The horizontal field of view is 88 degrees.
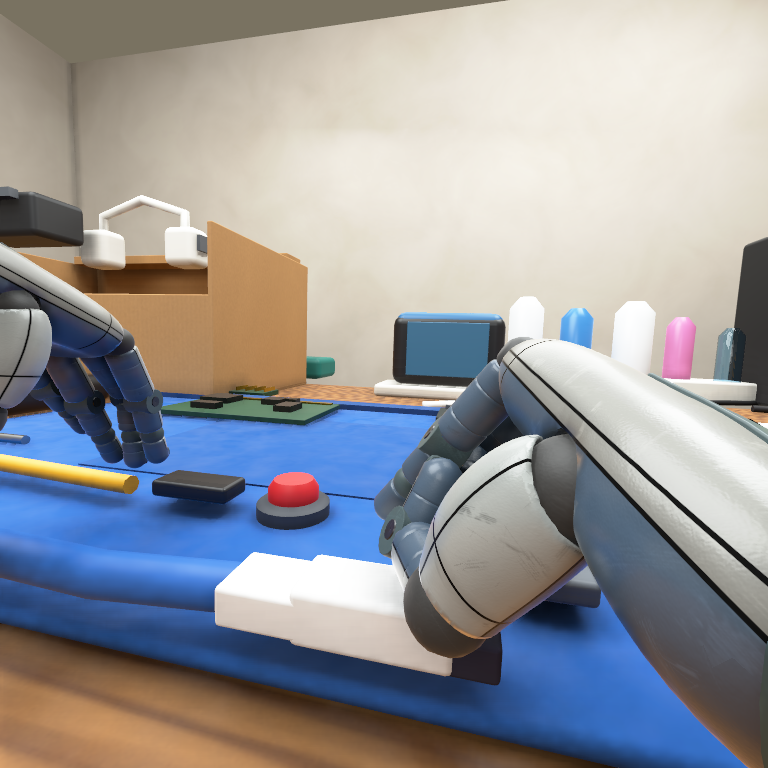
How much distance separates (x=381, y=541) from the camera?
0.135 meters

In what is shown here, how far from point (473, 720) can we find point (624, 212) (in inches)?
82.82

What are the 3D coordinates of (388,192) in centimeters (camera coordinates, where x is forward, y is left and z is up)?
(196.0, -2.2, 94.8)

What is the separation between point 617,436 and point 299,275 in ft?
3.830

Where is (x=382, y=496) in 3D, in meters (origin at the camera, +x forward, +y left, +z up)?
(0.163, 0.001, -0.046)

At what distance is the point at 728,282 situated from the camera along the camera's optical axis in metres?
1.688

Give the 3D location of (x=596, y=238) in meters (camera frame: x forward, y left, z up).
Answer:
(1.781, -0.956, 0.655)

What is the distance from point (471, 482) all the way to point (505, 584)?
21 mm

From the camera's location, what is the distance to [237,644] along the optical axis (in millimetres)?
162

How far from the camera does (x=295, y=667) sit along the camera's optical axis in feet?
0.500

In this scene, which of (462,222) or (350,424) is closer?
(350,424)

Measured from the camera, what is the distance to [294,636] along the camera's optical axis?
5.60 inches

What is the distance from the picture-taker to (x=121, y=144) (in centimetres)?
225.6

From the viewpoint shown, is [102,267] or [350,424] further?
[102,267]

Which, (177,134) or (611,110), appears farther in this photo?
(177,134)

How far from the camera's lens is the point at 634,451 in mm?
64

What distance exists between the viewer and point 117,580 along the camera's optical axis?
160 millimetres

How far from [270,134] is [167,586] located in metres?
2.406

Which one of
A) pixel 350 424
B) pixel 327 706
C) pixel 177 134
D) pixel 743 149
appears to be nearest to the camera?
pixel 327 706

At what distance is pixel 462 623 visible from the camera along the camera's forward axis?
87 mm

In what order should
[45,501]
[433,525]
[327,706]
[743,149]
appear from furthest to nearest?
[743,149], [45,501], [327,706], [433,525]

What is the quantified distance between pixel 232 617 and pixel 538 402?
13.6cm

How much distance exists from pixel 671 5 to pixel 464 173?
40.18 inches
